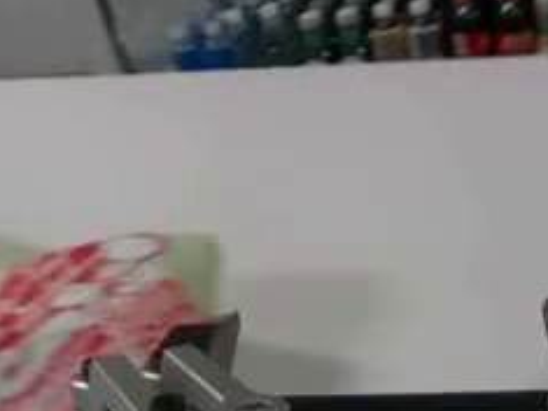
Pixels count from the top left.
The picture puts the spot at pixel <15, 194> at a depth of 563 mm.
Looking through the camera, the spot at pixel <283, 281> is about 396 mm away.
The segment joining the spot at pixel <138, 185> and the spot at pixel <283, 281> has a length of 167 mm.
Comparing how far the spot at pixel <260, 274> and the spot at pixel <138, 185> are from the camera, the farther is the spot at pixel <138, 185>.
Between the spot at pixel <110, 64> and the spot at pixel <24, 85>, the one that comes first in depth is the spot at pixel <24, 85>.
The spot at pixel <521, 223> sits 378 mm from the camera.
